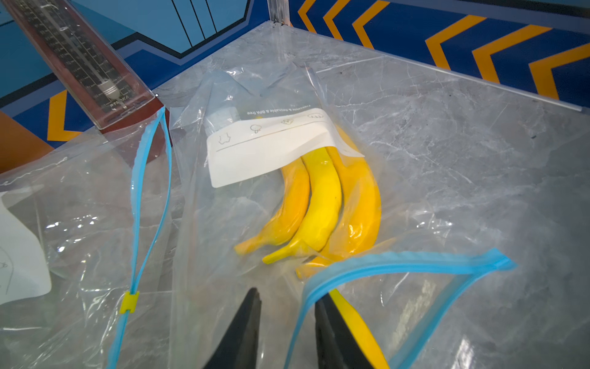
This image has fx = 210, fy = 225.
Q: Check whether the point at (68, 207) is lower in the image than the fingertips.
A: No.
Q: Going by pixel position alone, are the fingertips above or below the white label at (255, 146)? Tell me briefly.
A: In the camera image, the fingertips are below the white label at (255, 146).
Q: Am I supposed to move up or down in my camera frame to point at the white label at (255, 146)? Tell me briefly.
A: Up, as the camera sees it.
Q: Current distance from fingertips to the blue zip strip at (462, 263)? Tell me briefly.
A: Around 19.4 cm, I'd say.
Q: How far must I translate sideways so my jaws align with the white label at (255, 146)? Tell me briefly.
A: Just about 3.2 cm to the left.
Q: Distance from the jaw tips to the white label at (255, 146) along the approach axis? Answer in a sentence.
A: It's 12.7 cm.
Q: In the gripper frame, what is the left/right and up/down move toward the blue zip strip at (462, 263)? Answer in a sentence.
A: It's 16.4 cm to the right and 6.6 cm down.
